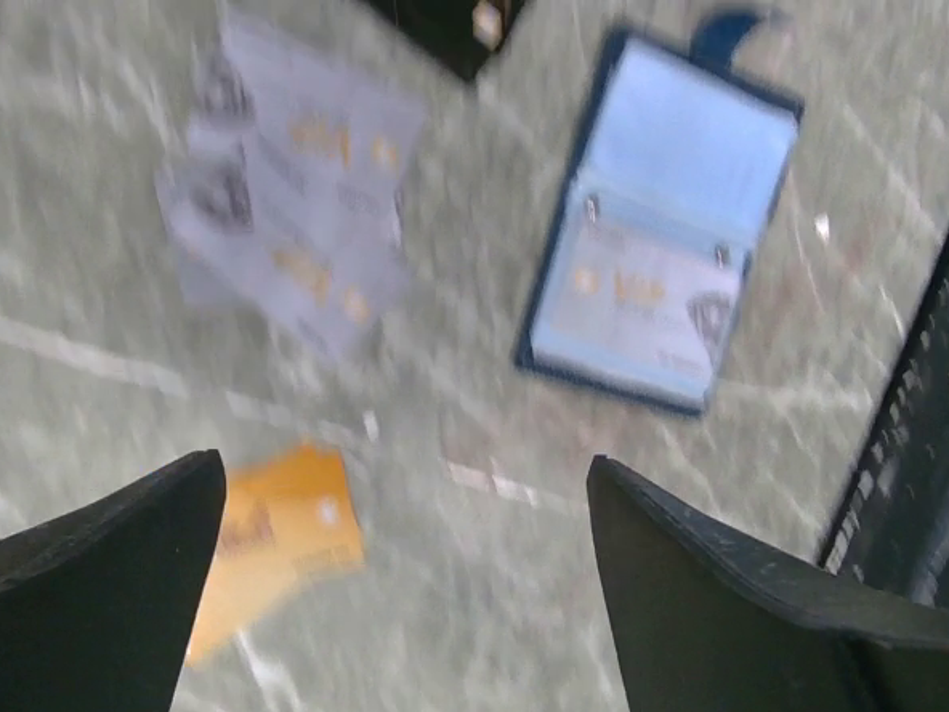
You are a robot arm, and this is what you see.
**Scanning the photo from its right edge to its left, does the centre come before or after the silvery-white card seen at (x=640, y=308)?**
After.

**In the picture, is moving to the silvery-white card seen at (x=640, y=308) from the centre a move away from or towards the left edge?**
Away from.

